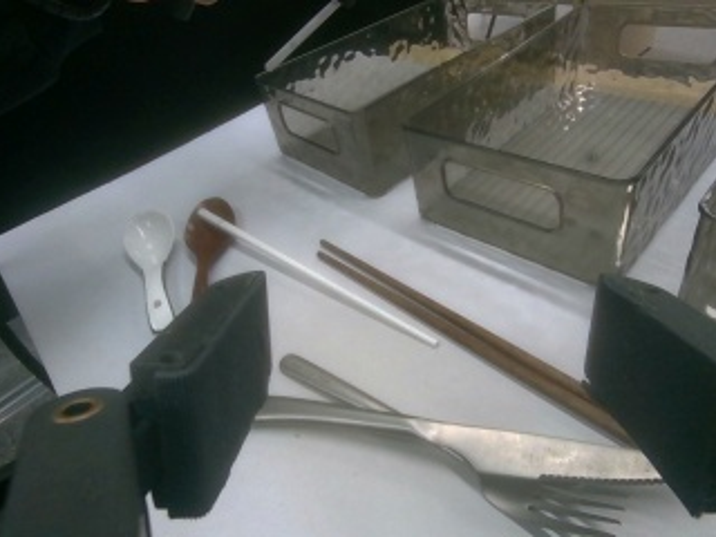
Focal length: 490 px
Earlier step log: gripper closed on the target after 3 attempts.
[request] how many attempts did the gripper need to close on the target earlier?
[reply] It took 3 attempts.
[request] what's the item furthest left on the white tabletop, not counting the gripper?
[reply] It's a small white spoon with a hole in its handle.
[request] What is the Euclidean distance between the white ceramic spoon near (151, 251) and the brown spoon near (204, 229)? Reply in plain English.
[reply] Somewhere around 0.05 m.
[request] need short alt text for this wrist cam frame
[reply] A robot gripper over a white table with assorted utensils and clear tinted bins.
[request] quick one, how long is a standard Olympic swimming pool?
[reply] An Olympic pool is 50 metres long.
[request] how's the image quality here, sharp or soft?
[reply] It's a bit soft and grainy, with a hazy, low-contrast look.
[request] What's the z-distance of the white ceramic spoon near (151, 251) from the camera? Reply in plain English.
[reply] 0.40 m or so.
